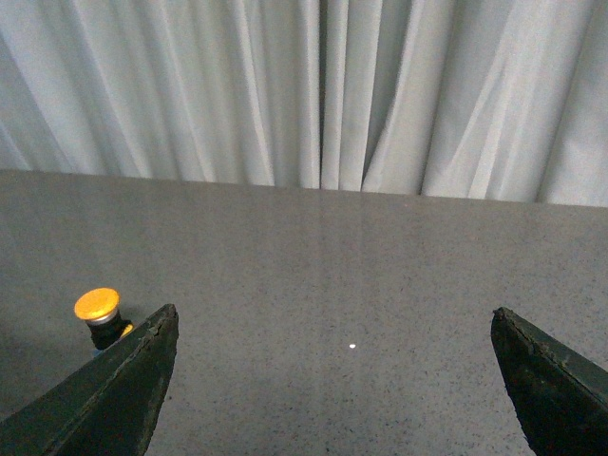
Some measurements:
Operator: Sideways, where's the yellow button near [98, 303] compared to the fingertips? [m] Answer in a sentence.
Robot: I need to move sideways to line up with the yellow button near [98, 303], and the move is 0.195 m to the left.
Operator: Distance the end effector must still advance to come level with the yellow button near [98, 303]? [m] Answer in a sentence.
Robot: Looking down the gripper's axis, the fingertips are behind the yellow button near [98, 303] by 0.186 m.
